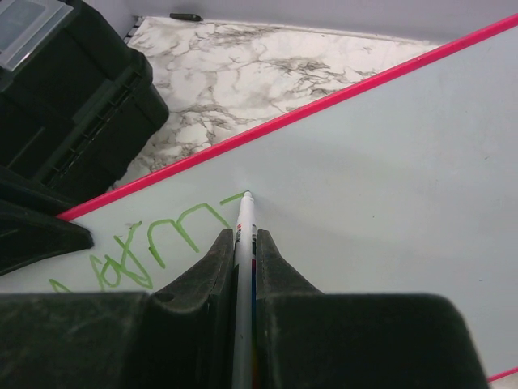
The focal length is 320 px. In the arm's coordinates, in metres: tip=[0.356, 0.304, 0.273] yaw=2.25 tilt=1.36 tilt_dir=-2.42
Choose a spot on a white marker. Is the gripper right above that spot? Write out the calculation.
White marker: at (244, 255)
Where the gripper would land: (248, 238)
Offset right in the image ≈ 0.005 m
Offset up in the image ≈ -0.014 m
Image right, in the arm's axes = (cos(yaw), sin(yaw)) = (cos(2.25), sin(2.25)) = (-0.628, 0.778)
Image up, in the arm's axes = (-sin(yaw), cos(yaw)) = (-0.778, -0.628)
Move = offset right × image right + offset up × image up = 0.005 × (-0.628, 0.778) + (-0.014) × (-0.778, -0.628) = (0.008, 0.013) m
Target = tip + move = (0.356, 0.304) + (0.008, 0.013) = (0.364, 0.317) m
Length of the move = √(0.008² + 0.013²) = 0.015 m
Lined up (within 0.02 m)? 0.015 < 0.02, so yes
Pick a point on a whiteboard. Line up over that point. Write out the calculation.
Whiteboard: at (392, 198)
Where the gripper would land: (248, 238)
Offset right in the image ≈ 0.081 m
Offset up in the image ≈ 0.043 m
Image right, in the arm's axes = (cos(yaw), sin(yaw)) = (cos(2.25), sin(2.25)) = (-0.628, 0.778)
Image up, in the arm's axes = (-sin(yaw), cos(yaw)) = (-0.778, -0.628)
Move = offset right × image right + offset up × image up = 0.081 × (-0.628, 0.778) + 0.043 × (-0.778, -0.628) = (-0.084, 0.036) m
Target = tip + move = (0.356, 0.304) + (-0.084, 0.036) = (0.272, 0.340) m
Length of the move = √((-0.084)² + 0.036²) = 0.091 m
Already lined up (within 0.02 m)? 0.091 ≥ 0.02, so no
